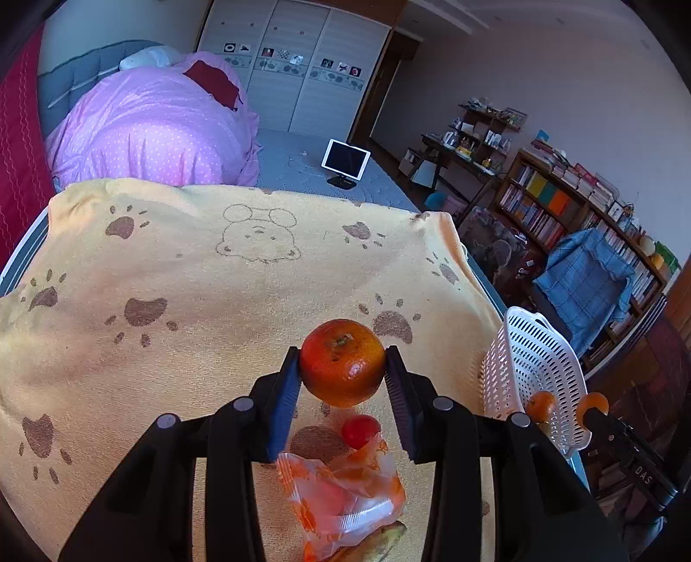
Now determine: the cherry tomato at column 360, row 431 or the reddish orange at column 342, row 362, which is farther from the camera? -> The cherry tomato
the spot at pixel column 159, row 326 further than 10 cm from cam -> Yes
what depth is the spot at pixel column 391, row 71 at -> 410.1 cm
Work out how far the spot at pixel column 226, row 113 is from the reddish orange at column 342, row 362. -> 124.8 cm
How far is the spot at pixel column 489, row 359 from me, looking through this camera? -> 25.4 cm
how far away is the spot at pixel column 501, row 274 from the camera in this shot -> 164.2 cm
